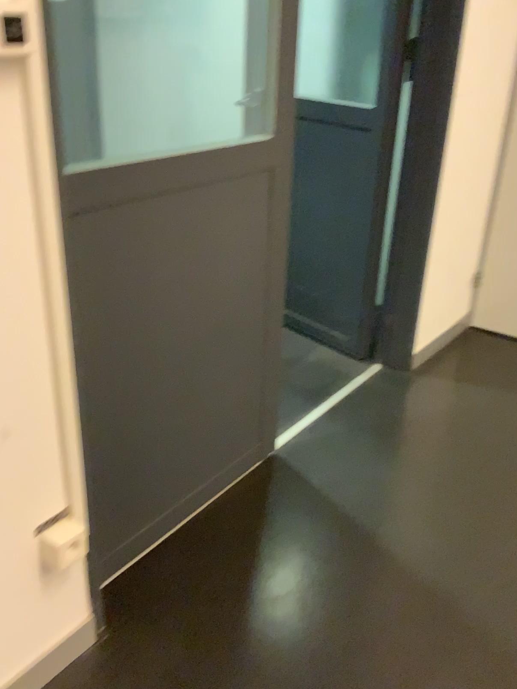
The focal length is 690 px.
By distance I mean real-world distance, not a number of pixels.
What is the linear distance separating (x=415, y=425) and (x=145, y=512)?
1.11m

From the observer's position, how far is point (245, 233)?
1.84 m

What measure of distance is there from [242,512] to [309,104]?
5.61 ft

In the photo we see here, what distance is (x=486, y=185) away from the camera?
294cm

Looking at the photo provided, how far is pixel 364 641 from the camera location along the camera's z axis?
1.60m

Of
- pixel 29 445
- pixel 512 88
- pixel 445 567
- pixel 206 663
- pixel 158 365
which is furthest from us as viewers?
pixel 512 88

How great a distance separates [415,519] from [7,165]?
59.2 inches

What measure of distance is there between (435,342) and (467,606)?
1509mm

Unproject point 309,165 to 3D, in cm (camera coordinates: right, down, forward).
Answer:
(22, -76, 293)

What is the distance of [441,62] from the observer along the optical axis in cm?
245

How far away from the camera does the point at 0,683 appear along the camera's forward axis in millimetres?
1374

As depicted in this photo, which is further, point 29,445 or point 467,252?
point 467,252

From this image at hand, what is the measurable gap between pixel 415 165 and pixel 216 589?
1.74 meters

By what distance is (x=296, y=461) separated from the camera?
7.48ft

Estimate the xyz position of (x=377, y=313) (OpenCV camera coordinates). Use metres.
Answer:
(0.51, -0.13, 2.94)

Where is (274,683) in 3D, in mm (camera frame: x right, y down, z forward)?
(35, 741, 1488)

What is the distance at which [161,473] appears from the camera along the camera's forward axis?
6.02 feet

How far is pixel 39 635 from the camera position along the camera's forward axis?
144cm

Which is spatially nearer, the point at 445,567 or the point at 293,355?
the point at 445,567

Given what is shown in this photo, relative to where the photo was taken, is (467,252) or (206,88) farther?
(467,252)

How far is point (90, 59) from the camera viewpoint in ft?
4.22

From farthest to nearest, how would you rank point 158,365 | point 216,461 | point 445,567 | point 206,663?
point 216,461
point 445,567
point 158,365
point 206,663

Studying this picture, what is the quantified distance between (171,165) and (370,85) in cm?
159
